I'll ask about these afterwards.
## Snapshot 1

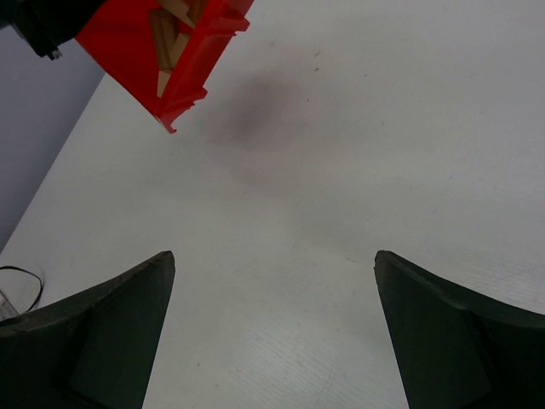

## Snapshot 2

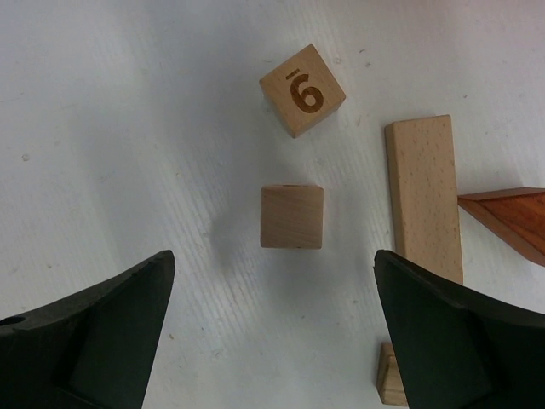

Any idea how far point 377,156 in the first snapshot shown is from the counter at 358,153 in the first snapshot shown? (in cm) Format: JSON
{"result_cm": 2.1}
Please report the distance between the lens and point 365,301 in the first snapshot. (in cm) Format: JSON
{"result_cm": 29.0}
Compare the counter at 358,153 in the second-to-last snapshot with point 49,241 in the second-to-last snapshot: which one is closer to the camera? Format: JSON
{"result": "counter at 358,153 in the second-to-last snapshot"}
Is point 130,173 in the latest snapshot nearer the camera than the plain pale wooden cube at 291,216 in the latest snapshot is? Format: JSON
{"result": false}
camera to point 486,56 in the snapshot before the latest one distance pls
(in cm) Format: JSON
{"result_cm": 32.0}
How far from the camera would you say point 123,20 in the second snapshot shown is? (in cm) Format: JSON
{"result_cm": 18.4}
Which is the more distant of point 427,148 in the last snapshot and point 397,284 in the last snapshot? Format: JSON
{"result": "point 427,148 in the last snapshot"}
